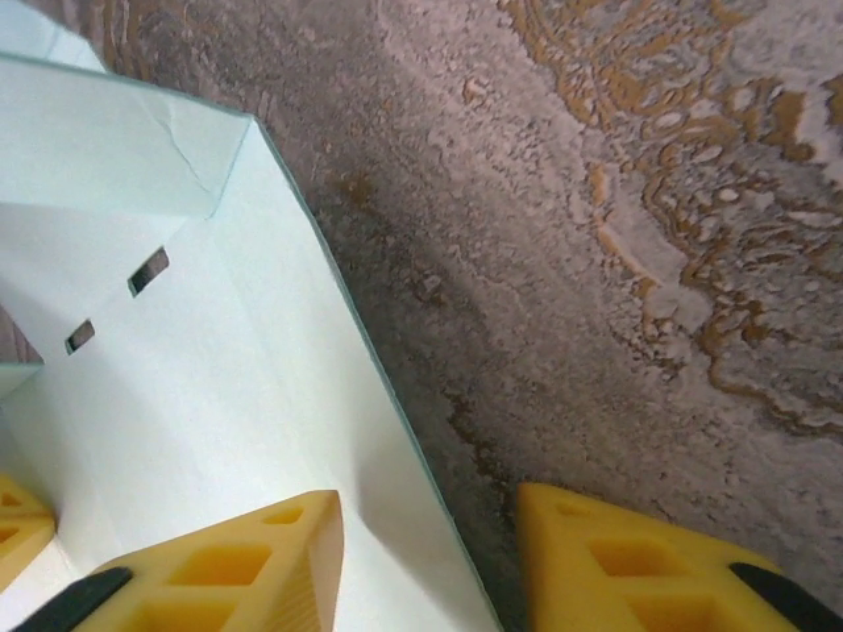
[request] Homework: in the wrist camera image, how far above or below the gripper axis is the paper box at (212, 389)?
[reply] 3 millimetres up
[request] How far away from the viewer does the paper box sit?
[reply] 124 millimetres
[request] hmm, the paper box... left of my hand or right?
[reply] Left
